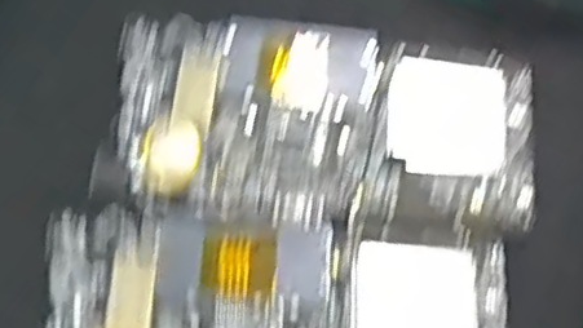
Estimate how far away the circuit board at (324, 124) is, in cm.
30.4
